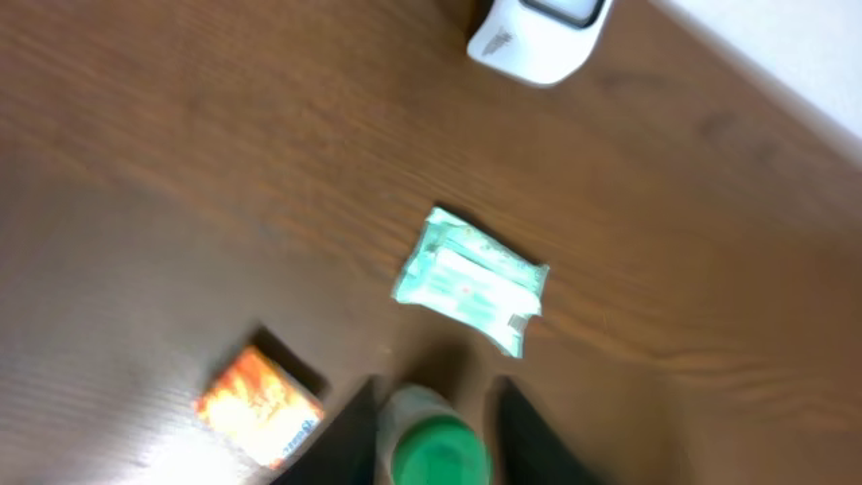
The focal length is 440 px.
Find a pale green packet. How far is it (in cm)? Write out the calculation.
Location: (468, 278)
Edges: (458, 320), (496, 241)
Apparent size = sqrt((496 - 458)^2 + (320 - 241)^2) = 88 px
Actual size: about 7.4 cm
Distance from the camera = focal length * actual size / apparent size = 440 * 7.4 / 88 = 37.0 cm
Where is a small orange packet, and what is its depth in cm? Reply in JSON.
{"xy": [256, 406], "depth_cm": 30.3}
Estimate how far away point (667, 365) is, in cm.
45.2
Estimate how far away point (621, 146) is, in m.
0.416
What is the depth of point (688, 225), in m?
0.449
